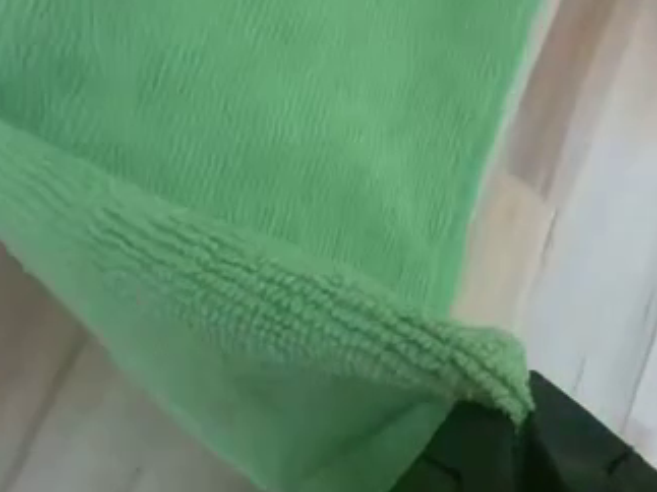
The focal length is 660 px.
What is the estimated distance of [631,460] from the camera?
0.07 metres

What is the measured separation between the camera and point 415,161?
0.20m

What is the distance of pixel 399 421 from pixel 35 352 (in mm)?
92

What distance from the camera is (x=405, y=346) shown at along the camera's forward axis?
0.10 meters

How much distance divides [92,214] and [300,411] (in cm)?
5.3

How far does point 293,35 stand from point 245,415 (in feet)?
0.34

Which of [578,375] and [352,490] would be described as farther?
[578,375]

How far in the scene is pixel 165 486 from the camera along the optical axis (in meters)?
0.17

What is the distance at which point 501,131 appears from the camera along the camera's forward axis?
23.1 centimetres

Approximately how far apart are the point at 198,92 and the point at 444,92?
0.256ft

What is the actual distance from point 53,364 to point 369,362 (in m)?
0.09

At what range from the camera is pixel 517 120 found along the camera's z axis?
23.5 centimetres

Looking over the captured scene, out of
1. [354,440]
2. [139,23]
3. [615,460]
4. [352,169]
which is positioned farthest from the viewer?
[352,169]

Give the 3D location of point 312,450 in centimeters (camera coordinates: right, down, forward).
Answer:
(-0.3, 3.9, 12.7)

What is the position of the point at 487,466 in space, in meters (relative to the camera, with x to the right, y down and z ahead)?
(0.017, 0.024, 0.069)

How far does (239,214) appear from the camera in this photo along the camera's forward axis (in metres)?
0.17

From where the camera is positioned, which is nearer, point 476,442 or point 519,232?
point 476,442

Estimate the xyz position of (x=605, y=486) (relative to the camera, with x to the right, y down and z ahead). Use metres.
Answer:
(0.028, 0.024, 0.061)

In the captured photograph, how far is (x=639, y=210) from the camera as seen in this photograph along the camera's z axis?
0.28 metres

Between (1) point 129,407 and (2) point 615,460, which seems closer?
(2) point 615,460

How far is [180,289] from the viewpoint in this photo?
12.3 centimetres

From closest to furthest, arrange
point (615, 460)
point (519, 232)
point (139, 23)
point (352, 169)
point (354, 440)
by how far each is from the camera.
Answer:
point (615, 460) → point (354, 440) → point (139, 23) → point (352, 169) → point (519, 232)

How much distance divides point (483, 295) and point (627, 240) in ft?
0.29
